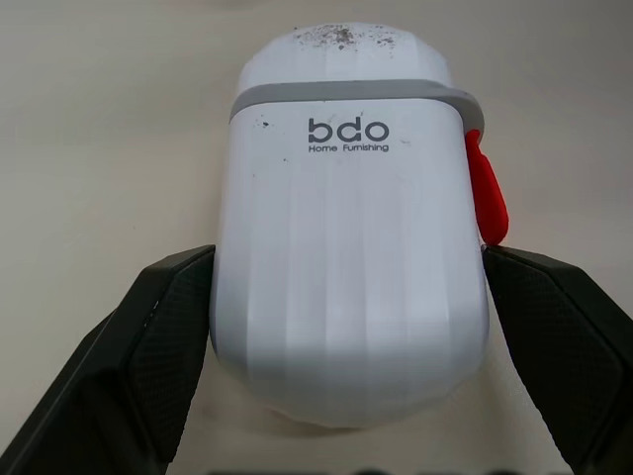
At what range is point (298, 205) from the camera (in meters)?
0.084

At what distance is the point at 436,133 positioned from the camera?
0.093 metres

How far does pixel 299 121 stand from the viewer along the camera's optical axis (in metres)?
0.095

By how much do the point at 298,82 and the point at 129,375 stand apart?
0.257ft

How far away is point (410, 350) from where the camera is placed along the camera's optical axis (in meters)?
0.070

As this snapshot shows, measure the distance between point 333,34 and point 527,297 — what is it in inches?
3.36

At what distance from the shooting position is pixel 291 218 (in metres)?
0.083

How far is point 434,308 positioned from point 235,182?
52 mm

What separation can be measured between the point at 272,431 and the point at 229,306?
0.033 m

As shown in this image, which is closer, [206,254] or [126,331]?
[126,331]

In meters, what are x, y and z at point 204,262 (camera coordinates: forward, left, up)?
(0.088, 0.025, -0.005)

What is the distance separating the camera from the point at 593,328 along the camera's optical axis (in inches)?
2.40

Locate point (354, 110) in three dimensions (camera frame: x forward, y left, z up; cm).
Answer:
(9.5, -0.9, 3.2)

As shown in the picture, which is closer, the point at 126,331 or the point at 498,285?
the point at 126,331

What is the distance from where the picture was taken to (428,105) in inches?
3.78

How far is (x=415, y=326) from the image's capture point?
71mm

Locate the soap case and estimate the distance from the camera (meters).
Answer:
[349, 257], 0.077 meters
